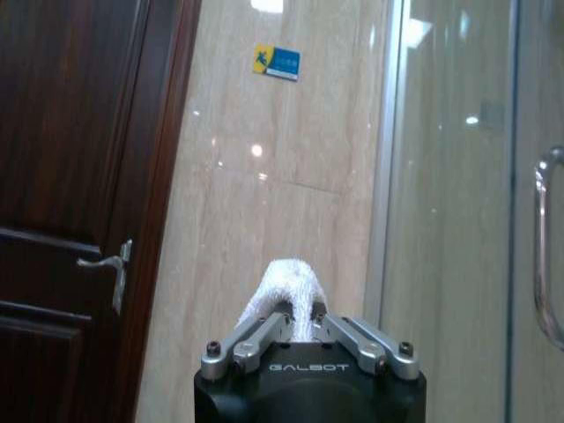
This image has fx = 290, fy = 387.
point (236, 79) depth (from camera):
74.1 centimeters
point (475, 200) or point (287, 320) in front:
point (287, 320)
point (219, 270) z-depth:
68.8 centimeters
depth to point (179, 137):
71.4 centimeters
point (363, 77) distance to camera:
76.7 centimeters
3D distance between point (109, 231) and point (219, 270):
34.2 centimeters
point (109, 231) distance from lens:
77.4 centimeters
